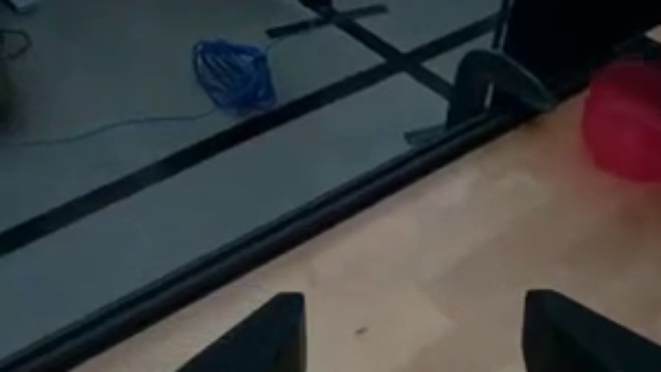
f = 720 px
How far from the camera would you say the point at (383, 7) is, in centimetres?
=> Around 245 cm.
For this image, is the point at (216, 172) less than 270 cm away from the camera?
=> Yes.
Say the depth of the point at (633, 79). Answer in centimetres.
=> Around 67 cm.
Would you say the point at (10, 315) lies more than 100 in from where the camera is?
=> No.
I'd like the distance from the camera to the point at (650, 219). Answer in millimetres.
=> Around 596 mm.
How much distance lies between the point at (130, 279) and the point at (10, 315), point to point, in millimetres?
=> Around 246 mm.
